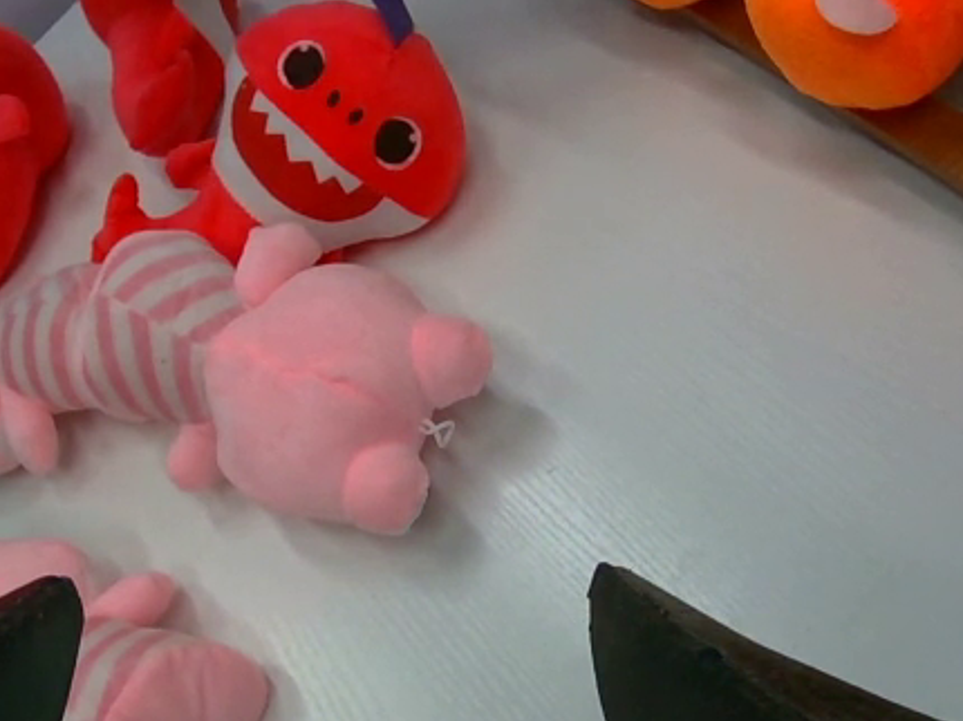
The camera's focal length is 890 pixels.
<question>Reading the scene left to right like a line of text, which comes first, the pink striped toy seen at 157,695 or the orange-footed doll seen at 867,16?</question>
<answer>the pink striped toy</answer>
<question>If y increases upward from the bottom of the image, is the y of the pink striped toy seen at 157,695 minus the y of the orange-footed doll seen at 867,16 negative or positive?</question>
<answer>negative</answer>
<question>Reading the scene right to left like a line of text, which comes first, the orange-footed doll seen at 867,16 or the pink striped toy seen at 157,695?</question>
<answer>the orange-footed doll</answer>
